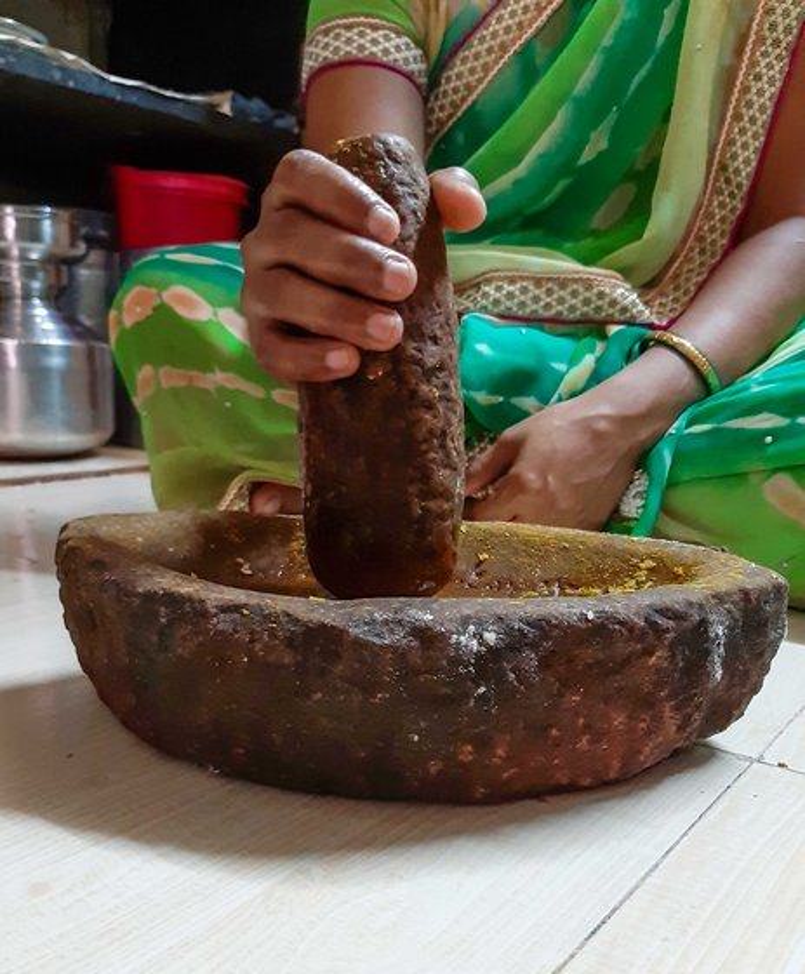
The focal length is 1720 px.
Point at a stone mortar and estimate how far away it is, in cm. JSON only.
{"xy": [418, 665], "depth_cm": 78.9}
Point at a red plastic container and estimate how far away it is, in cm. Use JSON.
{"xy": [176, 207], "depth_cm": 199.1}
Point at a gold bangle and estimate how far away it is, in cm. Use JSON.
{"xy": [689, 357], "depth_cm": 117.8}
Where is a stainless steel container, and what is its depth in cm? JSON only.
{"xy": [93, 273], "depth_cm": 211.2}
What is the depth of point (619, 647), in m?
0.804
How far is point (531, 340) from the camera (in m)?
1.218
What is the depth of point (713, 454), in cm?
116.1
